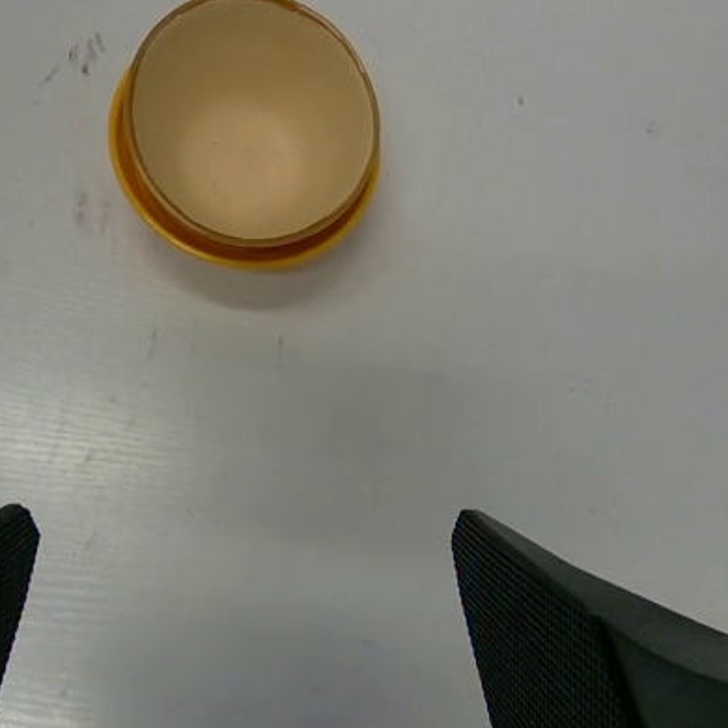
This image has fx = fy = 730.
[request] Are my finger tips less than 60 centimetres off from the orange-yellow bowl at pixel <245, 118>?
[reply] Yep.
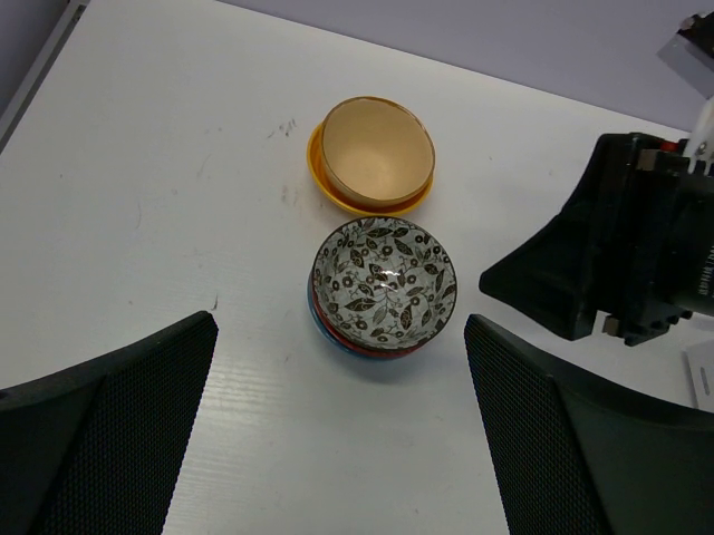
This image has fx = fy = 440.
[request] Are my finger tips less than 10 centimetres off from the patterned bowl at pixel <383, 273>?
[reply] Nope.
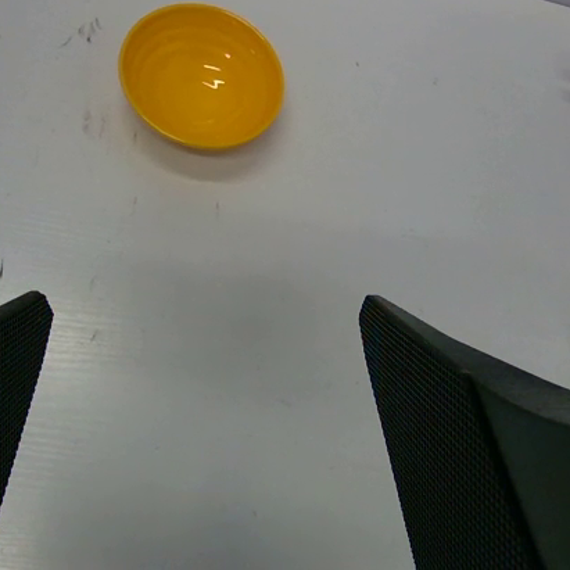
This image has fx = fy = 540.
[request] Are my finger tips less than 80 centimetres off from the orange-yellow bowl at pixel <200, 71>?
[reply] Yep.
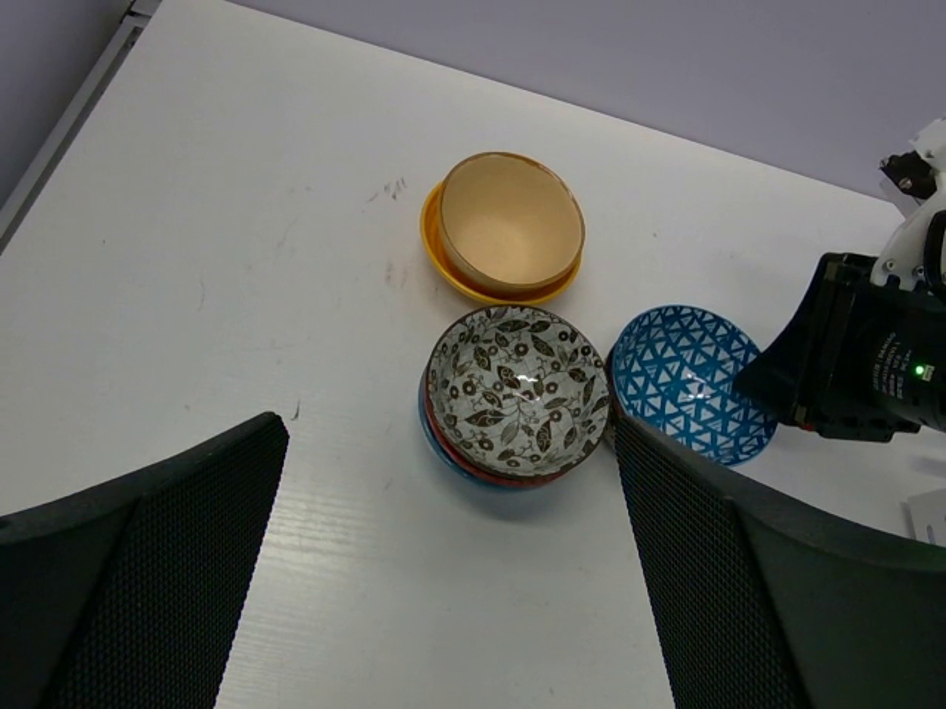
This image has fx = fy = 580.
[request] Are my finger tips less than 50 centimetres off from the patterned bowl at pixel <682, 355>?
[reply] Yep.
